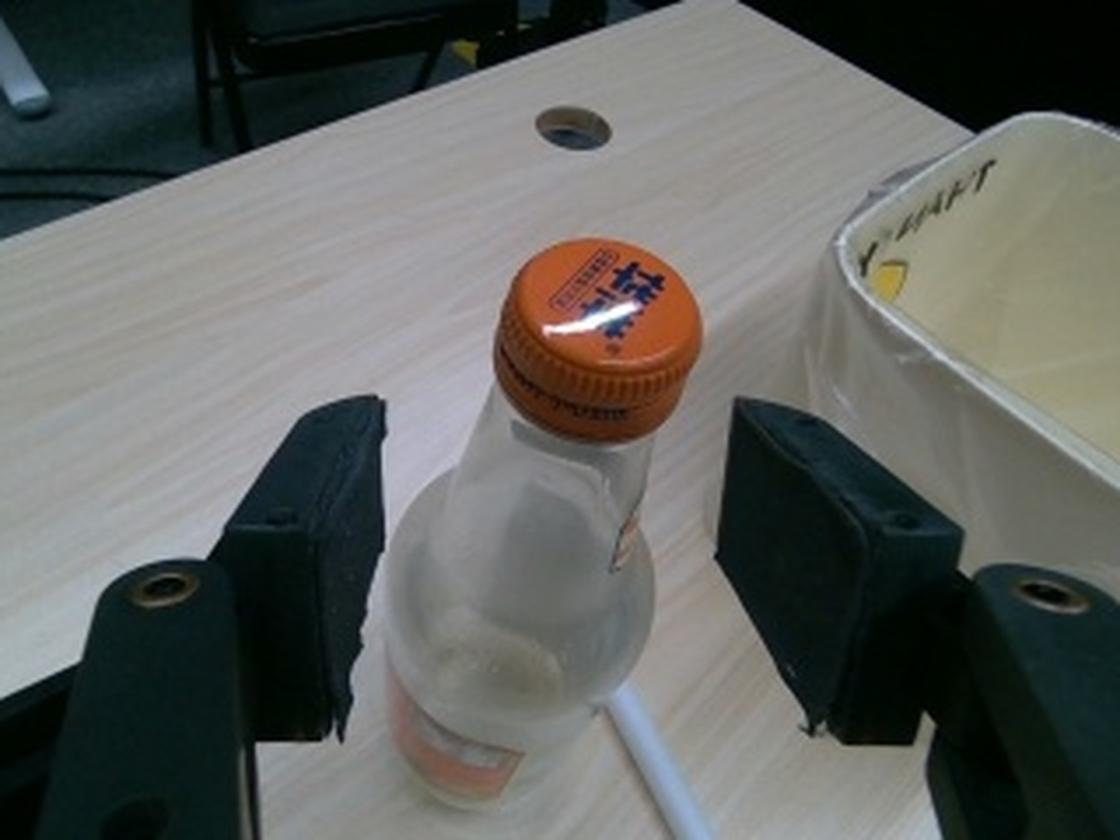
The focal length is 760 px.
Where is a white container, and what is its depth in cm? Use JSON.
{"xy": [1016, 337], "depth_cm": 32.3}
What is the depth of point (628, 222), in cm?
44.3
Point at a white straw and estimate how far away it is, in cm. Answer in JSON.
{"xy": [663, 775], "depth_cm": 26.2}
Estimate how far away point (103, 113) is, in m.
1.53
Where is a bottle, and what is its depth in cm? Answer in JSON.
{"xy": [519, 551], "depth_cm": 13.6}
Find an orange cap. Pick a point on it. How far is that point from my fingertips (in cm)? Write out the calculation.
Where the fingertips would meet: pixel (554, 470), depth ≈ 11.4 cm
Orange cap: pixel (600, 316), depth ≈ 10.1 cm
Forward = object depth - fingertip depth = 10.1 - 11.4 = -1.3 cm
Right of the fingertips ≈ 0.5 cm
Down from the fingertips ≈ -2.1 cm
Distance = sqrt(forward^2 + right^2 + down^2) = sqrt((-1.3)^2 + 0.5^2 + (-2.1)^2) = 2.5 cm
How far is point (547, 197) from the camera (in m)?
0.45
